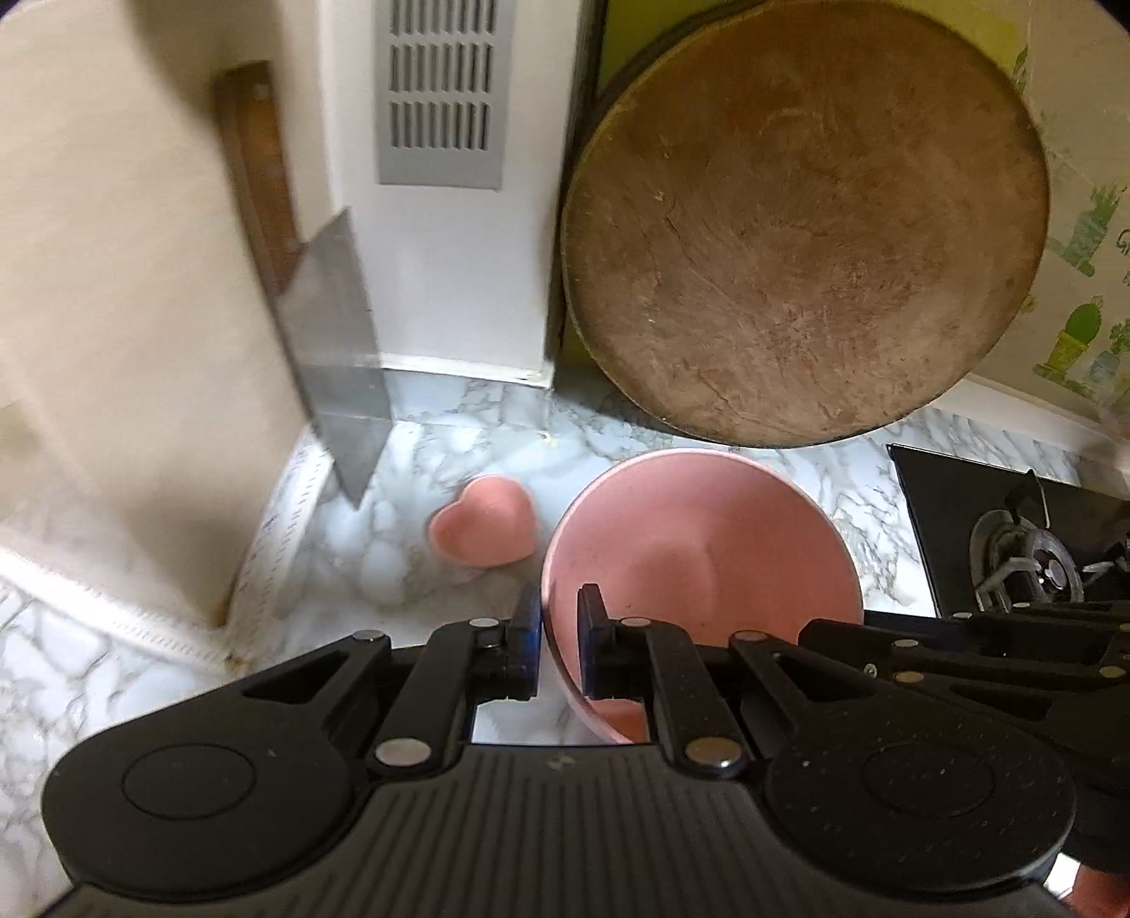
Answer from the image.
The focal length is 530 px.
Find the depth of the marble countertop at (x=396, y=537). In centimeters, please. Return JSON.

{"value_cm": 36.0}

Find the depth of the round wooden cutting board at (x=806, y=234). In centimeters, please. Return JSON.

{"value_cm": 27.6}

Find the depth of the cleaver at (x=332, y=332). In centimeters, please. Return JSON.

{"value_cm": 29.4}

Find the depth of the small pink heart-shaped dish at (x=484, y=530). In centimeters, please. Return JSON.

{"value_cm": 35.6}

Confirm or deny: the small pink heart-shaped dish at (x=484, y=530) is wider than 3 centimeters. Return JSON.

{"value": true}

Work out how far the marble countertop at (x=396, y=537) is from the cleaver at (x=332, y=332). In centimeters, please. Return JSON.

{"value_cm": 14.9}

